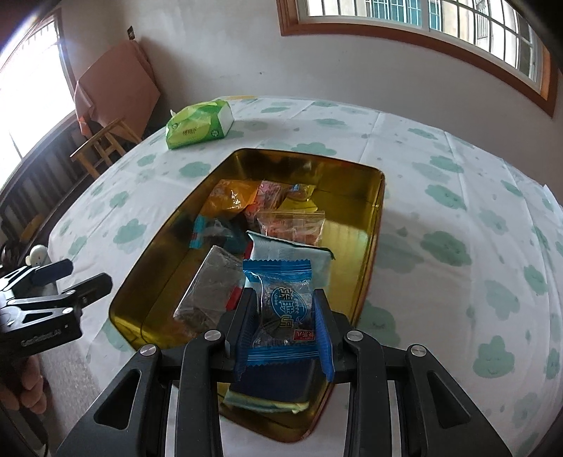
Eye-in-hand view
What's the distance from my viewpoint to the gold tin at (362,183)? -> 21.4 cm.
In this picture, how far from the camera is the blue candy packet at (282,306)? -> 10.6 cm.
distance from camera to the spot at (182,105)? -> 161.6 cm.
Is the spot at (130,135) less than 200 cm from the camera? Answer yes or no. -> Yes.
